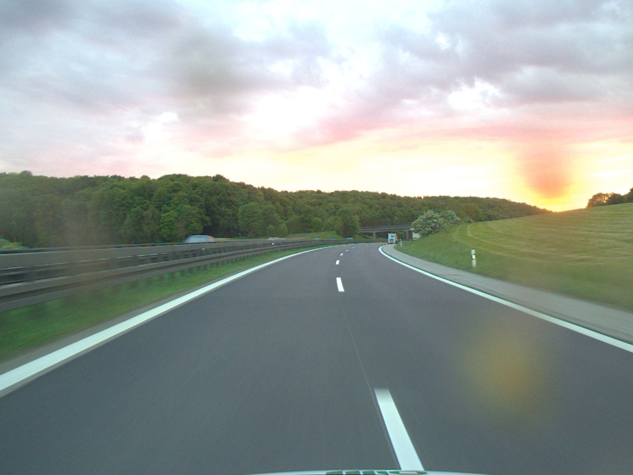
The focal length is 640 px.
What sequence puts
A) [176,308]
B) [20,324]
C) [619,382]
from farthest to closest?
[176,308] > [20,324] > [619,382]

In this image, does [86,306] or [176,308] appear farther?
[176,308]

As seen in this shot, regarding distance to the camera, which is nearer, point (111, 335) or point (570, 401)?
point (570, 401)

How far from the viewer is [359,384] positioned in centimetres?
668

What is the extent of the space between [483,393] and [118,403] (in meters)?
3.48

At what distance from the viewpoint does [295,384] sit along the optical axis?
6.72m

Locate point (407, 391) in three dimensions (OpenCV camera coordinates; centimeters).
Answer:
(91, 147, 640)

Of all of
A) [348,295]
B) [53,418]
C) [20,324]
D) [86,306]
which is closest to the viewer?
[53,418]

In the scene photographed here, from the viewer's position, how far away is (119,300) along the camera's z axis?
1350 cm

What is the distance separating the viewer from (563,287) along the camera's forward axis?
18386mm

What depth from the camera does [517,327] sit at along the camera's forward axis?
10933mm

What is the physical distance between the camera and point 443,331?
1041 cm

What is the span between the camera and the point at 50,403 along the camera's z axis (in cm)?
591

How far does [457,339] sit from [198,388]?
15.1 feet

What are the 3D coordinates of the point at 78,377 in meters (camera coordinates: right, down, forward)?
(-2.54, 1.43, 6.95)

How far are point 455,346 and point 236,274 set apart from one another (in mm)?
16675

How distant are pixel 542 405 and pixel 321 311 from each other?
25.0 feet

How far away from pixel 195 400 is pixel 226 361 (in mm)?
1767

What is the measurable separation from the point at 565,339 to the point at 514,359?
6.88 feet

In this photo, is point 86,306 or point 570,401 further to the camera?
point 86,306

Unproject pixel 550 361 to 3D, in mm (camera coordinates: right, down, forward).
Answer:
(2975, 1505, 8010)

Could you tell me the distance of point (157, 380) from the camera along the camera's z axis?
683 cm

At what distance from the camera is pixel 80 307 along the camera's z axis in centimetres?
1189
